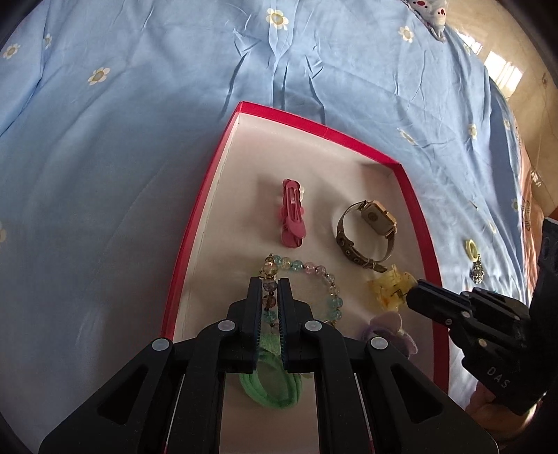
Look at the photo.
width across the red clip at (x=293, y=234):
1.6 cm
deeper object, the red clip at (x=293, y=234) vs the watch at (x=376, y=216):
The watch
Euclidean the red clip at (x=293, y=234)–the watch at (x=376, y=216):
9.0 cm
